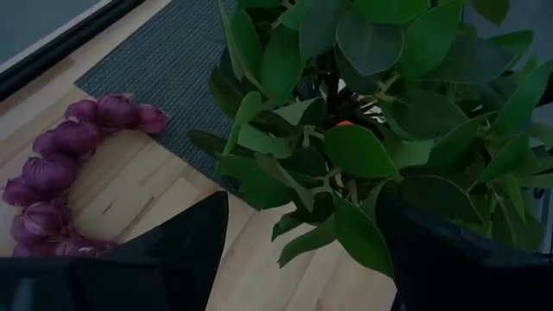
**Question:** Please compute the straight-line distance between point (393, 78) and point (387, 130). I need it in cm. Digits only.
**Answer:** 2.2

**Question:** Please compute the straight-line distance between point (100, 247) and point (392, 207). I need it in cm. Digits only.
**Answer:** 40.5

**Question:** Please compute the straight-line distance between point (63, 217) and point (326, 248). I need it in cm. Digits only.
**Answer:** 40.9

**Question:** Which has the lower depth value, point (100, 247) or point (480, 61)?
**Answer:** point (480, 61)

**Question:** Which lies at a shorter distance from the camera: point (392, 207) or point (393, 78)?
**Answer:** point (392, 207)

